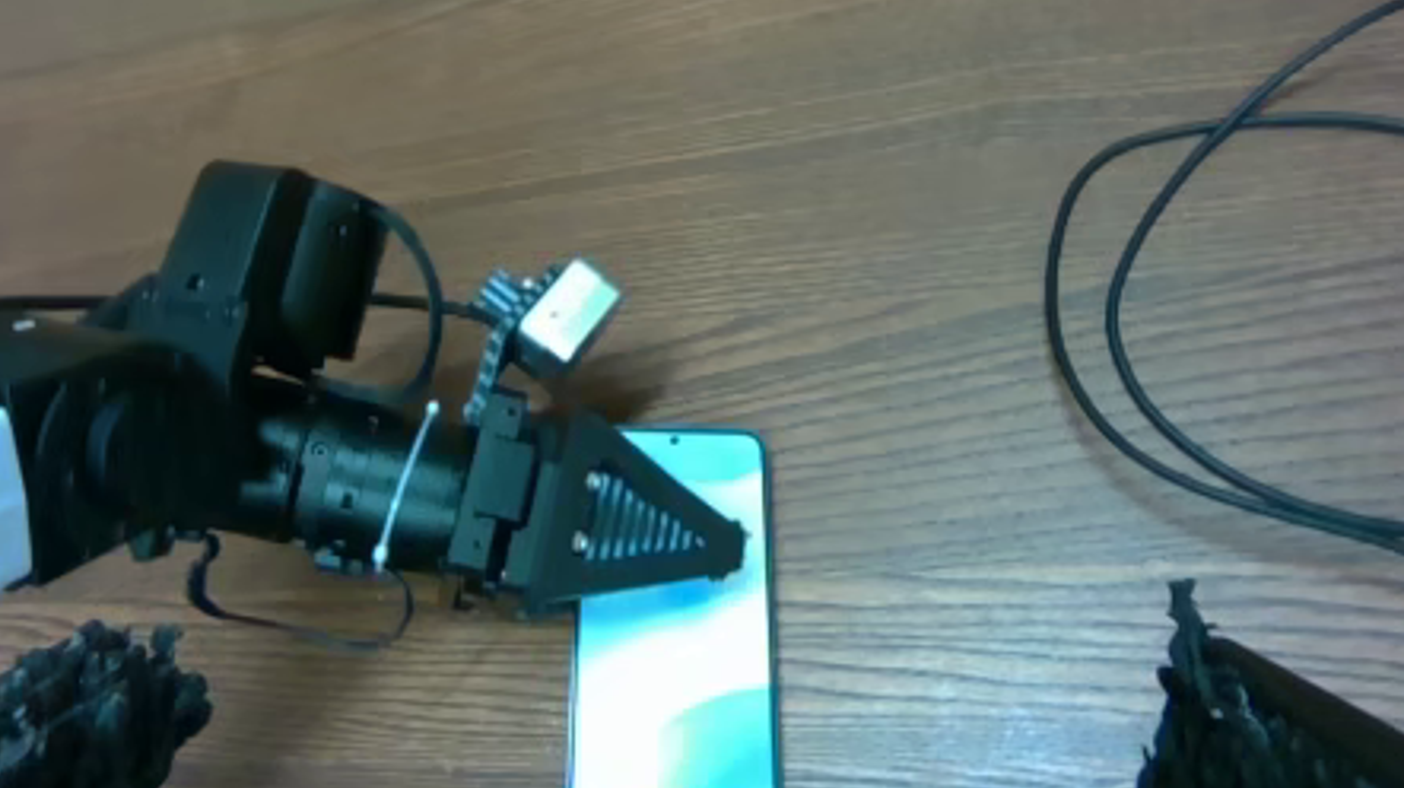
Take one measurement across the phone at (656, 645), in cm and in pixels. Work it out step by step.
Real span ≈ 7.8 cm
Edge pixels: (576, 645), (773, 645)
Apparent span = 773 - 576 = 197 px
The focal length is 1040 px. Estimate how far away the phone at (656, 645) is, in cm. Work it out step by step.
Depth = focal length · real span / apparent span = 1040 · 7.8 / 197 = 41.2 cm
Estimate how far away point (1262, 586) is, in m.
0.363
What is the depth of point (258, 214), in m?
0.344
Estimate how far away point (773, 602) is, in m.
0.404
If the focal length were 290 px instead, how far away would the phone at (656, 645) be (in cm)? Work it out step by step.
Depth = focal length · real span / apparent span = 290 · 7.8 / 197 = 11.5 cm
